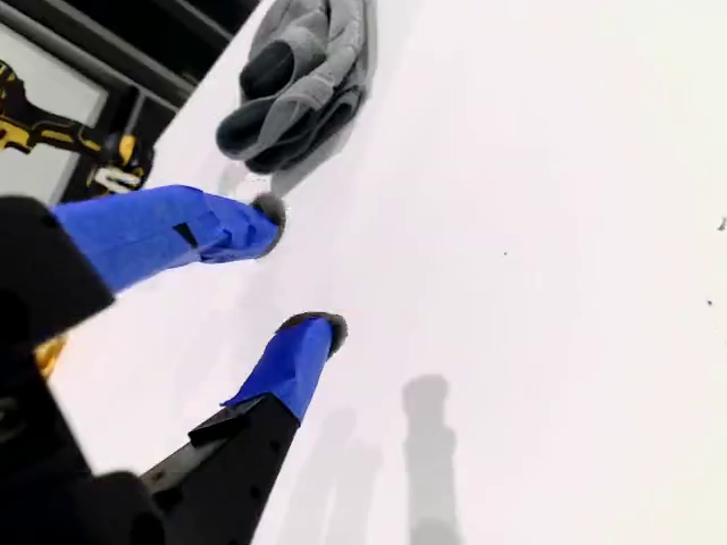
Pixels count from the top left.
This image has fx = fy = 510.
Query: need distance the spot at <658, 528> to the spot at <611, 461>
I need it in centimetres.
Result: 1.7 cm
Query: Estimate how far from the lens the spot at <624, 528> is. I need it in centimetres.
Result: 12.1 cm
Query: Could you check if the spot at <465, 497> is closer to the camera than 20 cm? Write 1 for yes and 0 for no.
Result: 1
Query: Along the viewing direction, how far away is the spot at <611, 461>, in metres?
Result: 0.129 m
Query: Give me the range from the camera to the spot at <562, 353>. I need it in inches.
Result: 5.9 in
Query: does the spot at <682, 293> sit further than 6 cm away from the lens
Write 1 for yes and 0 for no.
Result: 1
